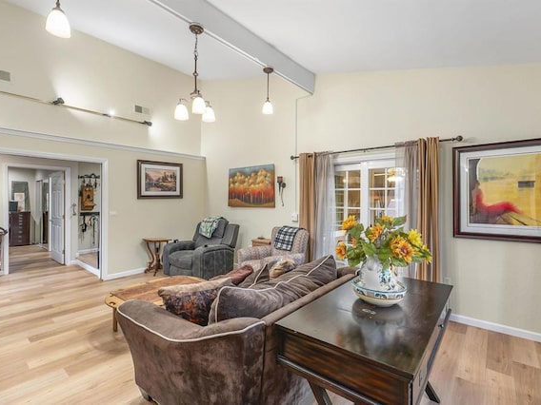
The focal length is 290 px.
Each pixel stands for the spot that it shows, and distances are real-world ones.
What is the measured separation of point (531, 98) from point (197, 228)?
5.24 m

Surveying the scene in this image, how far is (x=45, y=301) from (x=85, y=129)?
2.68 m

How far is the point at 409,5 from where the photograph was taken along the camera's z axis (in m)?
2.25

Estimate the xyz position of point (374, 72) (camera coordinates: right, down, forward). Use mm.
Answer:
(1435, -1792, 3993)

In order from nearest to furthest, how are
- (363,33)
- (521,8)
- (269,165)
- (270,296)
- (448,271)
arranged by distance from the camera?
1. (270,296)
2. (521,8)
3. (363,33)
4. (448,271)
5. (269,165)

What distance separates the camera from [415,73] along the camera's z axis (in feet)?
12.0

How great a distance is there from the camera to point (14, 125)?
159 inches

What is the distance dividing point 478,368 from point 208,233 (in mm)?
4276

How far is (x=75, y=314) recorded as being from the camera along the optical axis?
352 cm

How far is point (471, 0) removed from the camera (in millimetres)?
2079

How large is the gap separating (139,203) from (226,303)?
4.49 m

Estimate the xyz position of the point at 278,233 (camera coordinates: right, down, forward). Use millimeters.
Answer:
(127, 492, 4603)

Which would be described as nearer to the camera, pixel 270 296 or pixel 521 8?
pixel 270 296

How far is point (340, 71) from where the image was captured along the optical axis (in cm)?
421

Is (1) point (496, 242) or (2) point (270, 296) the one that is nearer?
(2) point (270, 296)

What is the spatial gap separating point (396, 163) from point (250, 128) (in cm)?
283

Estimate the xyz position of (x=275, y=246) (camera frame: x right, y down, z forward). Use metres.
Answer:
(0.08, 0.70, 4.55)

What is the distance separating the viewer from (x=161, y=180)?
571cm

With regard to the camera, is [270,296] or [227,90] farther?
[227,90]

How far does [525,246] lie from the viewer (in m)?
3.03

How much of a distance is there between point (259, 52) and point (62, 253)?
227 inches

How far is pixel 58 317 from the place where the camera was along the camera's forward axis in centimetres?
343

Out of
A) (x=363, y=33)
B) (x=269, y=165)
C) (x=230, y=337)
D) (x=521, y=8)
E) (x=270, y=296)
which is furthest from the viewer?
(x=269, y=165)
